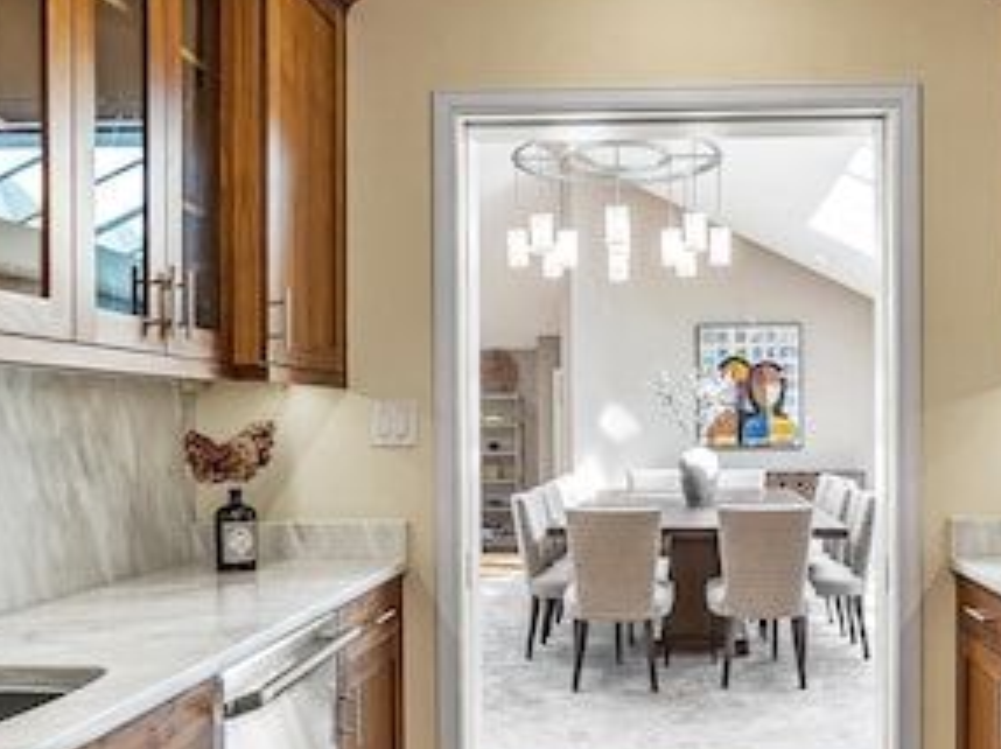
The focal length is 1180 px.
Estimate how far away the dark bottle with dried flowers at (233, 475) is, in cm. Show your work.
Edge pixels: (248, 424), (247, 571)
True span: about 37.2 cm
Apparent span = sqrt((248 - 247)^2 + (571 - 424)^2) = 147 px
Depth = focal length * true span / apparent span = 1180 * 37.2 / 147 = 298.6 cm
